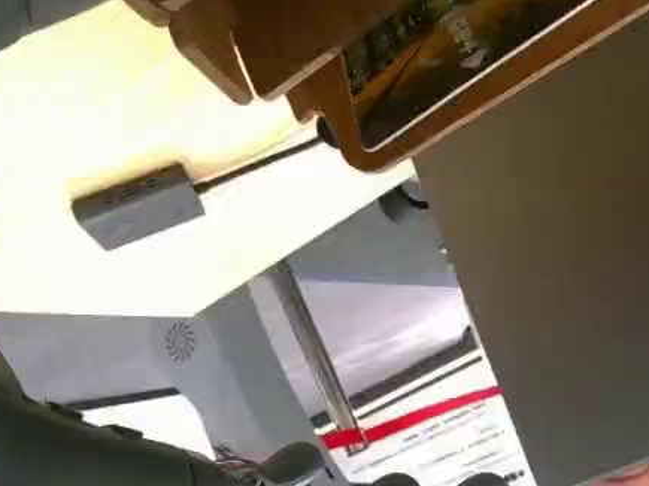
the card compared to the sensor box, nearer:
the card
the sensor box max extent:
2.7 inches
